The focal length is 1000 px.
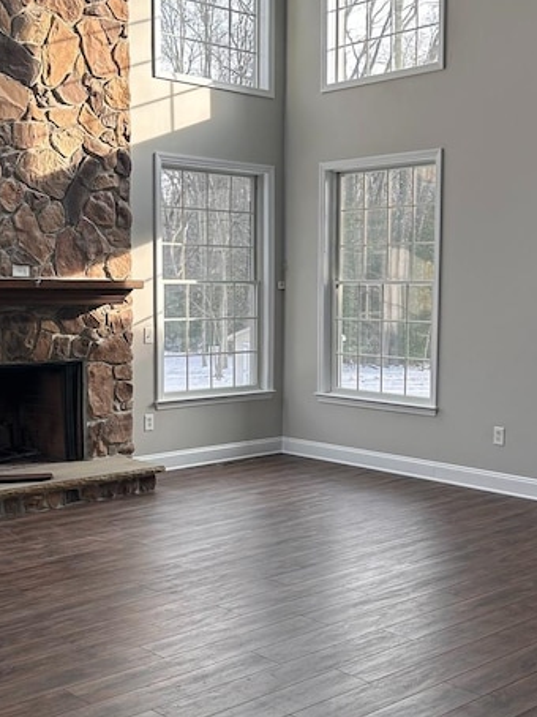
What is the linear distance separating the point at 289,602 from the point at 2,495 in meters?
2.33

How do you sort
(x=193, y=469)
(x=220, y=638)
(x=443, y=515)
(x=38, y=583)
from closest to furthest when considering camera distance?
(x=220, y=638)
(x=38, y=583)
(x=443, y=515)
(x=193, y=469)

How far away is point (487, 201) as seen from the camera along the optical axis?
658cm

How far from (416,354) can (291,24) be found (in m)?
2.87

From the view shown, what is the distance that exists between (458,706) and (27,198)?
14.5ft

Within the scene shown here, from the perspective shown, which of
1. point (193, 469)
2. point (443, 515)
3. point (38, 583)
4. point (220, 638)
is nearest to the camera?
point (220, 638)

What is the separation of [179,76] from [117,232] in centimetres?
130

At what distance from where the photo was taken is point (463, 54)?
6.67 meters

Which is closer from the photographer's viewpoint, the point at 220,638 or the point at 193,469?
the point at 220,638

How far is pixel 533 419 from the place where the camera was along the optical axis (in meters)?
6.39

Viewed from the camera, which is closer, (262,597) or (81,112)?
(262,597)

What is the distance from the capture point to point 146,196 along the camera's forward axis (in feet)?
23.4

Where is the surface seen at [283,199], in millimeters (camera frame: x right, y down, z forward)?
(121, -1279, 8070)

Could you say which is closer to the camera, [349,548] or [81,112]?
[349,548]

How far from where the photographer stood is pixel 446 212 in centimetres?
683

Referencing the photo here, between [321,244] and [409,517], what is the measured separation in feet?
8.67

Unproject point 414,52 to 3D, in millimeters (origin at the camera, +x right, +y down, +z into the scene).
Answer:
(1031, -2157, 7072)

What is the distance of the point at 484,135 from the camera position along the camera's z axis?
658 cm

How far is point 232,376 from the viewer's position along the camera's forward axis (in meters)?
7.88

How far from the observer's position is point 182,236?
24.5 ft

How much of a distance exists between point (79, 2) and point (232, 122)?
1.52m

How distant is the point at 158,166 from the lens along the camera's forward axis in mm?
7192

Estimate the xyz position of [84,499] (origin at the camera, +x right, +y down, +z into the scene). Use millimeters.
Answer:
(-1168, 897, 6356)
